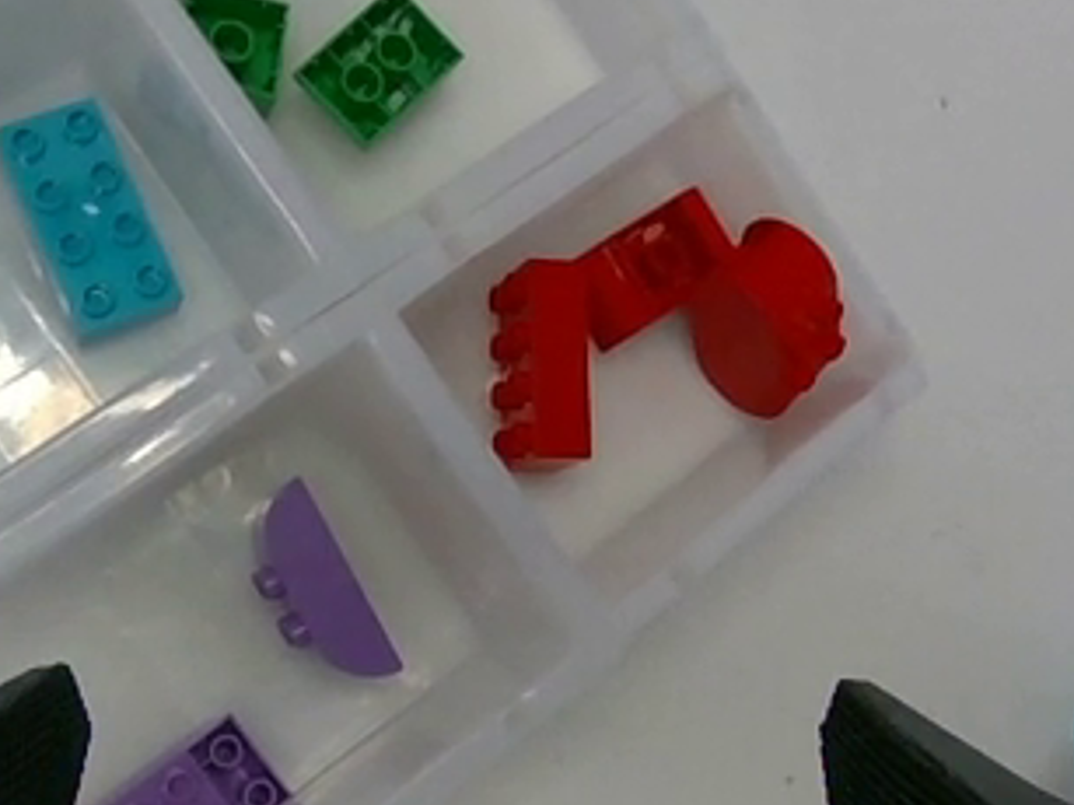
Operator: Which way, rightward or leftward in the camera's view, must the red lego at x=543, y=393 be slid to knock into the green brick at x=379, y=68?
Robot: leftward
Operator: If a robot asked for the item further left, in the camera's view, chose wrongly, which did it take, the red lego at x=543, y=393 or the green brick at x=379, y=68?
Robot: the red lego
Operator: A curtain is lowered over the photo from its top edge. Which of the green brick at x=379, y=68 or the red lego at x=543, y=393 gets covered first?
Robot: the green brick
